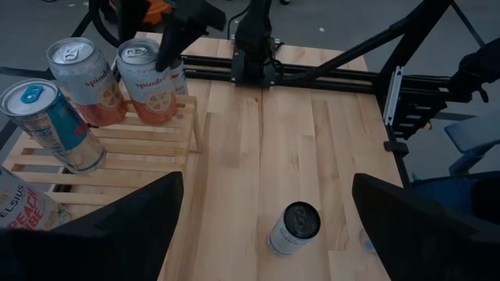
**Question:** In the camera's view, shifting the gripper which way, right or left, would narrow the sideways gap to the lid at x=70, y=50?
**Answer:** left

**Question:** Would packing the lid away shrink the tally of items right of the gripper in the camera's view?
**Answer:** no

